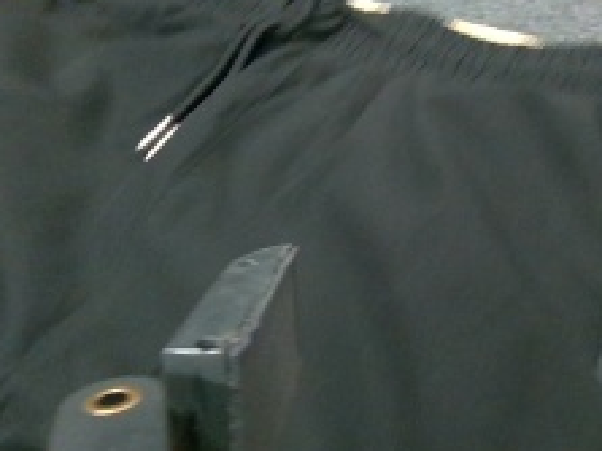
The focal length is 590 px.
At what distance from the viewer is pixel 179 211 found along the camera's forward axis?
283mm

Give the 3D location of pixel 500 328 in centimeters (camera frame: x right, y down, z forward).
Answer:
(8.0, 4.1, 22.5)

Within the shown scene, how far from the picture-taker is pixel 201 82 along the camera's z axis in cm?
33.1

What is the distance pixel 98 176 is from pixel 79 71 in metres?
0.082

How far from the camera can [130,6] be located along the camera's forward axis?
1.236ft

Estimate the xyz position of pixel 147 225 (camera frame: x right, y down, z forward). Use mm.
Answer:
(-69, 0, 284)

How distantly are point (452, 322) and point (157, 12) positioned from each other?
258 millimetres

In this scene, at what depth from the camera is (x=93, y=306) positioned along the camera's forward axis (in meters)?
0.265

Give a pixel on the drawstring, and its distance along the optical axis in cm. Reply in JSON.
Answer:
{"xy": [198, 95], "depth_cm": 32.5}

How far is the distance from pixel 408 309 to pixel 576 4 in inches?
46.83

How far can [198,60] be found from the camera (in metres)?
0.341

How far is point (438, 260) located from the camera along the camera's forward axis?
0.799 feet

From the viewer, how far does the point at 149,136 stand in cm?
31.7

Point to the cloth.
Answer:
(435, 130)

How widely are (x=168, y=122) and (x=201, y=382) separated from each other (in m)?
0.264

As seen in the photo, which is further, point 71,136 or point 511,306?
point 71,136

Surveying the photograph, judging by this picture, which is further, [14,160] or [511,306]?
[14,160]

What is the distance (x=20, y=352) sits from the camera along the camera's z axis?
25.9 cm
